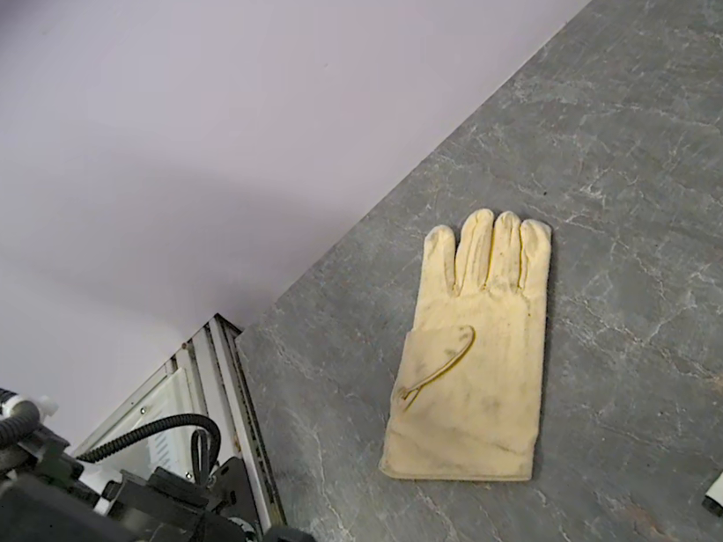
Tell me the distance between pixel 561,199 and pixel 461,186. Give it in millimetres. 122 millimetres
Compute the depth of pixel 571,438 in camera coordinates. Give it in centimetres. 40.0 centimetres
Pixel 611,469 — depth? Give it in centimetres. 37.2 centimetres
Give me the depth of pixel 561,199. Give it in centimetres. 53.2 centimetres
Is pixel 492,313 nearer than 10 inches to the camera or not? no
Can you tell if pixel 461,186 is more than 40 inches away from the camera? no
